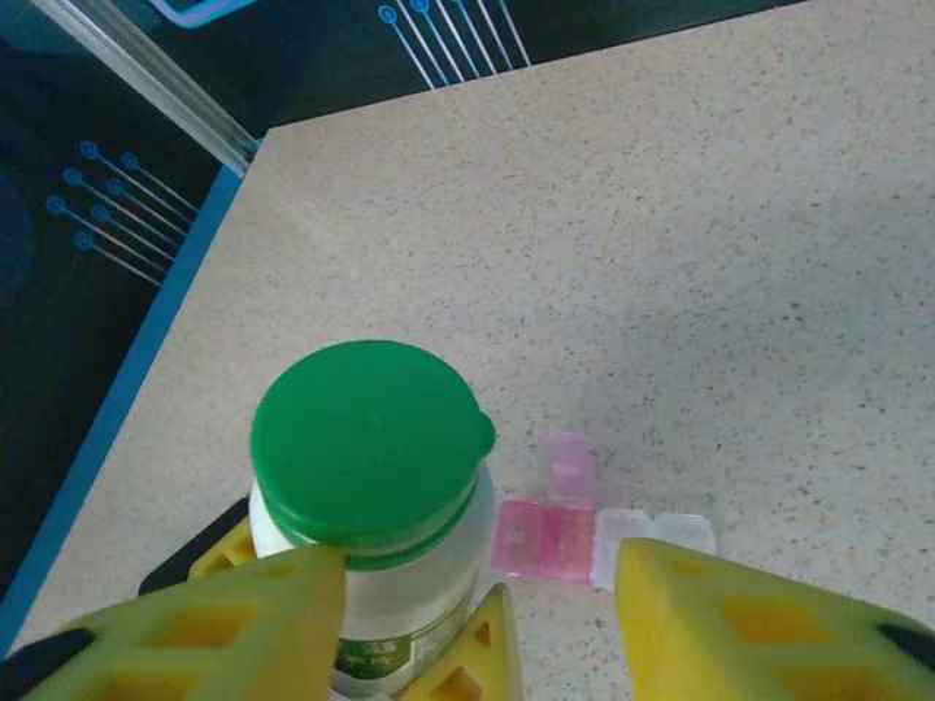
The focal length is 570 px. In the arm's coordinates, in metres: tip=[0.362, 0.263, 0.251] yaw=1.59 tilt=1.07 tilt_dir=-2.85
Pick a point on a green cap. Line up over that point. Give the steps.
Green cap: at (371, 437)
Spot straight below the gripper: (478, 568)
Offset right in the picture ~ -0.009 m
Offset up in the picture ~ 0.017 m
Picture right, in the arm's axes = (cos(yaw), sin(yaw)) = (cos(1.59), sin(1.59)) = (-0.019, 1.000)
Picture up, in the arm's axes = (-sin(yaw), cos(yaw)) = (-1.000, -0.019)
Move = offset right * picture right + offset up * picture up = -0.009 * (-0.019, 1.000) + 0.017 * (-1.000, -0.019) = (-0.017, -0.009) m
Goal = tip + move = (0.362, 0.263) + (-0.017, -0.009) = (0.345, 0.254) m
Distance to move = sqrt((-0.017)**2 + (-0.009)**2) = 0.019 m
Already lined up (within 0.02 m)? 0.019 < 0.02, so yes
